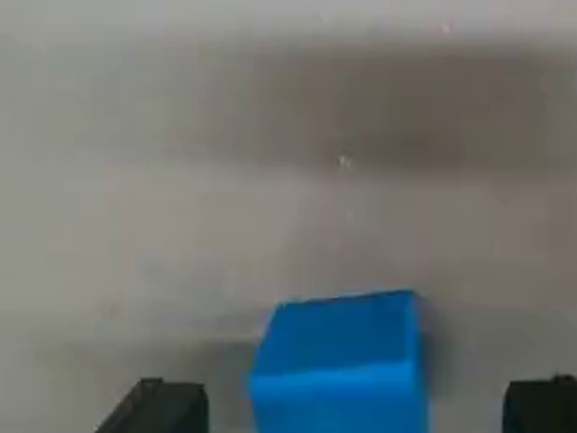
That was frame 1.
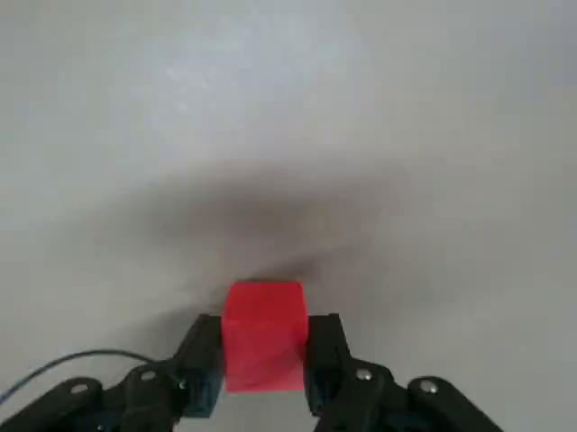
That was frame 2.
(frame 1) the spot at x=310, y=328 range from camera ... 17 centimetres
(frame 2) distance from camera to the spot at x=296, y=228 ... 18 centimetres
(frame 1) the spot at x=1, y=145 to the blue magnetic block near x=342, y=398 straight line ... 10 centimetres
